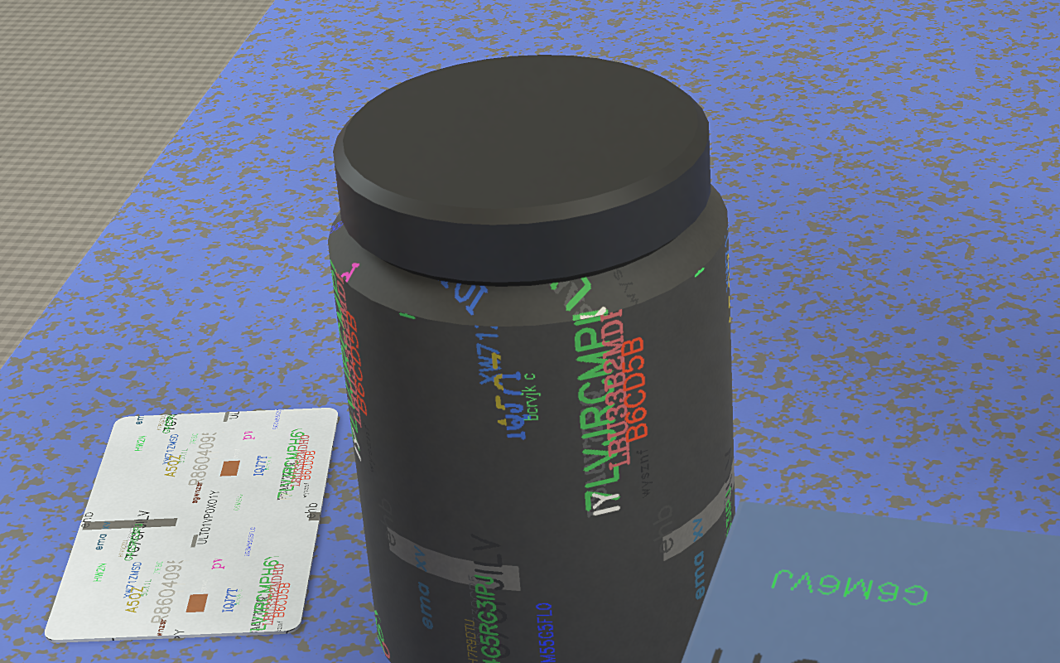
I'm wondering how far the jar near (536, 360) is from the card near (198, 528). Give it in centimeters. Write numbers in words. fourteen centimetres
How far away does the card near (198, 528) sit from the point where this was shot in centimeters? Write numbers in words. fifty centimetres
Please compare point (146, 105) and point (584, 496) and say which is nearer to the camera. point (584, 496)
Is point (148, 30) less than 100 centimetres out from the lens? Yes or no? no
